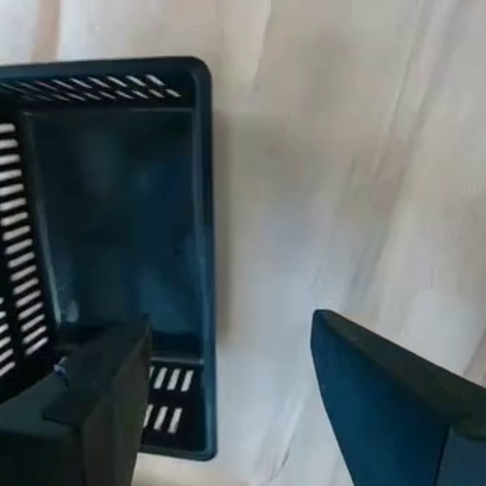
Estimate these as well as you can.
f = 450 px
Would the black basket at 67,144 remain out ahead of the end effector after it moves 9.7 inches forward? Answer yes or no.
no
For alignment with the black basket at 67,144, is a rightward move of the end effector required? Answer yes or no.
no
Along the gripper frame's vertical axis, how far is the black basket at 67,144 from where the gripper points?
1.3 inches up
